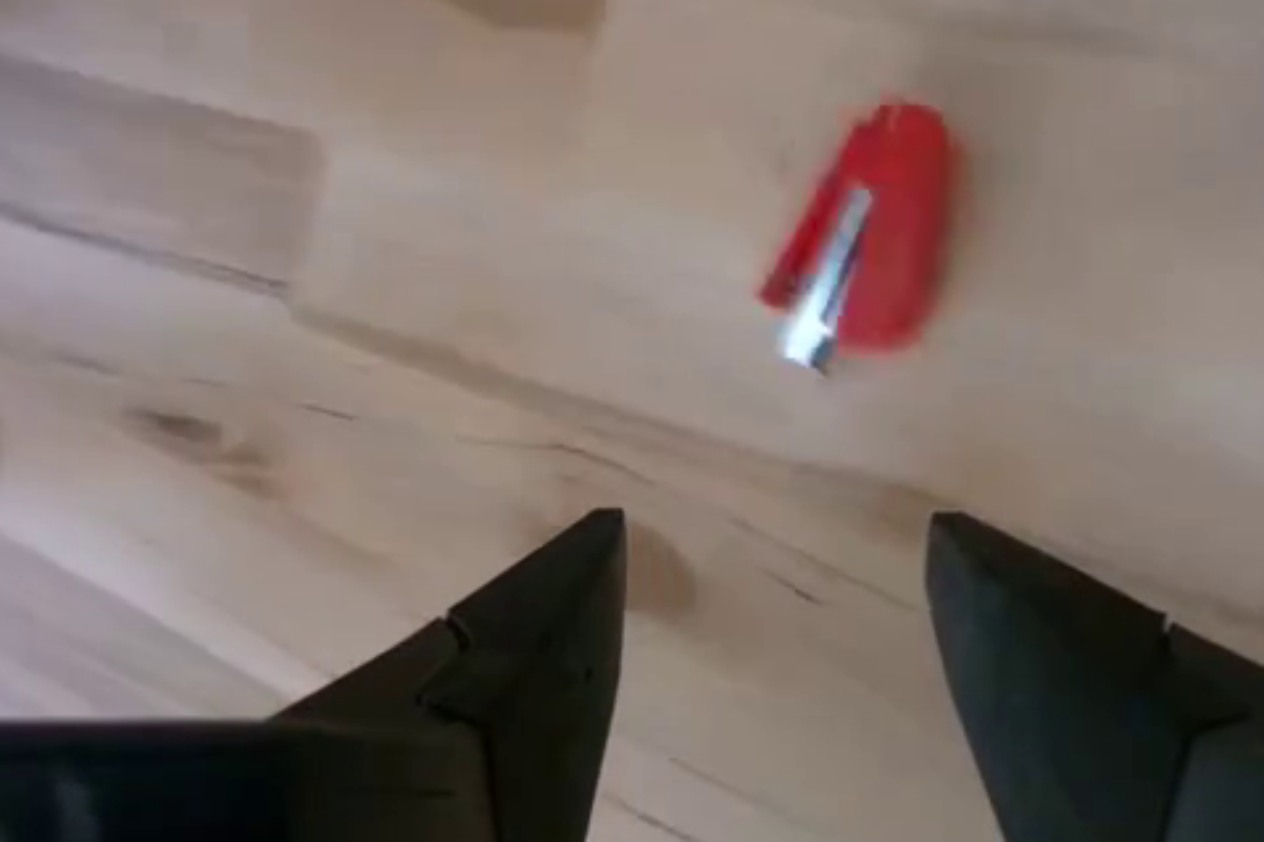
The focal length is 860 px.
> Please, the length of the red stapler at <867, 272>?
4.6 cm end to end.
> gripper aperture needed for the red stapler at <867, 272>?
2.6 cm wide.
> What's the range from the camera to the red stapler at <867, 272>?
That's 14.0 cm.
